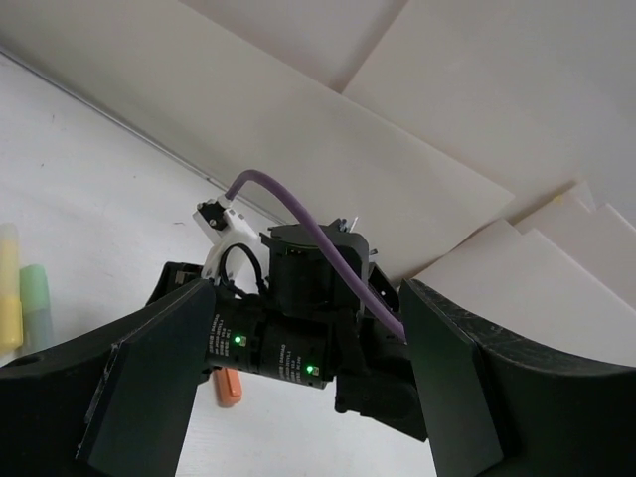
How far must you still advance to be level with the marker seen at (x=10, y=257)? 11.7 cm.
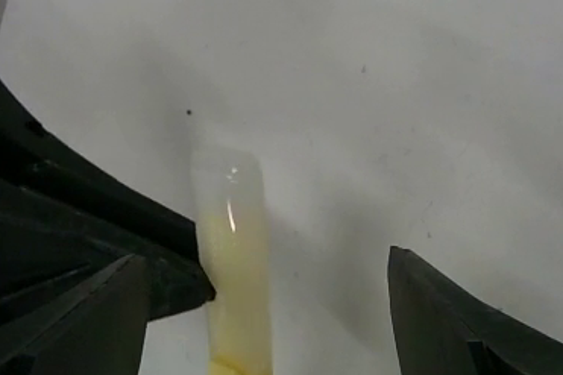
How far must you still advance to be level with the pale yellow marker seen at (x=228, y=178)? 3.8 cm.
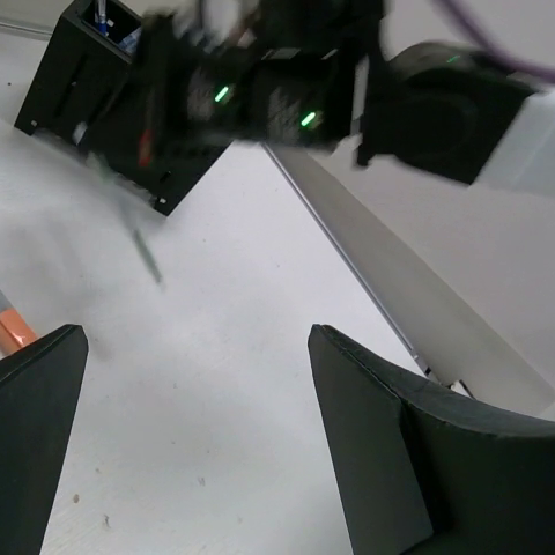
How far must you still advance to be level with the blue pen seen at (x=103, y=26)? 38.2 cm.
